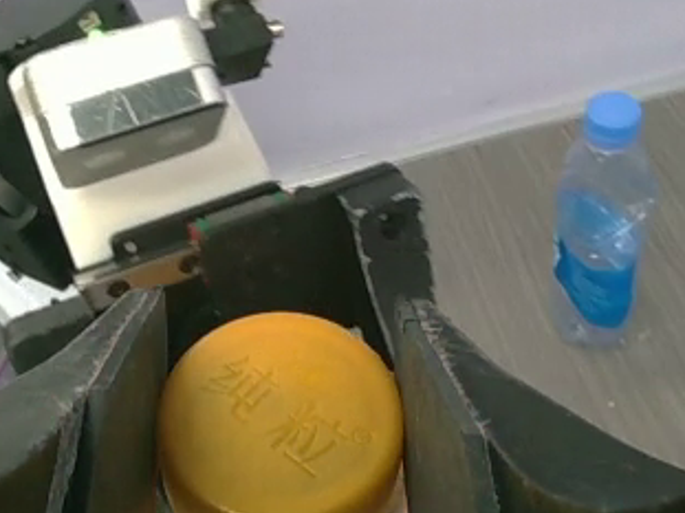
1. If this shot were printed on clear film and looked at from the front, would the blue cap @ column 609, row 113 appear on the left or right of the orange-amber cap @ column 280, row 430?
1. left
2. right
2
2. In pixel coordinates with the origin at the top-left and y increasing downward, which has the smaller y value: the orange-amber cap @ column 280, row 430 or the blue cap @ column 609, row 113?
1. the blue cap
2. the orange-amber cap
1
3. If the robot was trying to centre the blue cap @ column 609, row 113, did its aim overshoot to the left?
1. yes
2. no
1
4. If the rule is 'grab the blue cap @ column 609, row 113 unless it is closer to the camera than the orange-amber cap @ column 280, row 430', should the blue cap @ column 609, row 113 be grabbed?
1. no
2. yes
2
